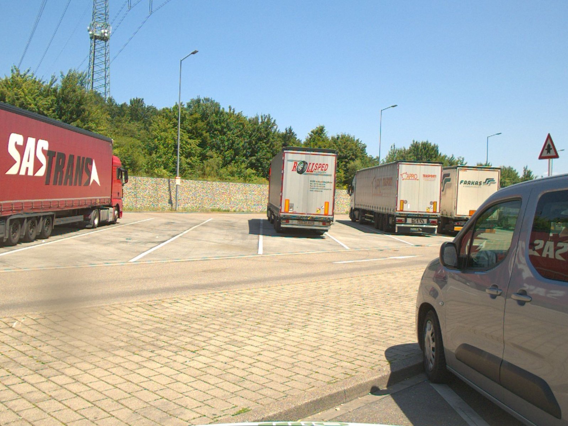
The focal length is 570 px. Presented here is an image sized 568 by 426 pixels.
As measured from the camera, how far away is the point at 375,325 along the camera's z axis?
7.10 metres

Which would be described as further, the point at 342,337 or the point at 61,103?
the point at 61,103

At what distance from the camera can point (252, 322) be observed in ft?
23.0

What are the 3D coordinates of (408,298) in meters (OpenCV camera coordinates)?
(2.00, 1.31, 9.24)

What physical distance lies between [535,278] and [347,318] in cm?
401

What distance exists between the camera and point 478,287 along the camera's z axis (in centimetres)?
437

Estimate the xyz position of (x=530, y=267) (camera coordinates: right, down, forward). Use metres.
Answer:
(1.58, 0.33, 3.71)

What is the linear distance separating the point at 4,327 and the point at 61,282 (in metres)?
4.89

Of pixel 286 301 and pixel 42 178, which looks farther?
pixel 42 178

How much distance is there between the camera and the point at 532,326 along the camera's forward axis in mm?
3524

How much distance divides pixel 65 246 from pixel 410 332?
14243 millimetres

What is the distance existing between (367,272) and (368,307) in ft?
17.4

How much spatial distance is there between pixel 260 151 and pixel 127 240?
130 ft

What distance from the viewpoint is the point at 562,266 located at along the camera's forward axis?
3.38 meters

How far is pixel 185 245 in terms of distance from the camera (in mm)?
20722

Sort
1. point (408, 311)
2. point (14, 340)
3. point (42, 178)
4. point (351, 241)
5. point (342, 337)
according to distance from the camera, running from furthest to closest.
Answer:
point (351, 241) > point (42, 178) > point (408, 311) > point (342, 337) > point (14, 340)

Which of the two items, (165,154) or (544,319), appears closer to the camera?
(544,319)

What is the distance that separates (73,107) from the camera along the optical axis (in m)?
43.9

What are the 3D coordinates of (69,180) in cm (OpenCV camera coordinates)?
(-824, -119, 2187)

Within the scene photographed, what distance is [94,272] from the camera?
12.6 meters

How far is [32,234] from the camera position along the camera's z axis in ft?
61.7

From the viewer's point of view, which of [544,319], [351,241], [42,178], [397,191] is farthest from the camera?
[397,191]

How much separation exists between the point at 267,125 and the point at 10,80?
2654 centimetres
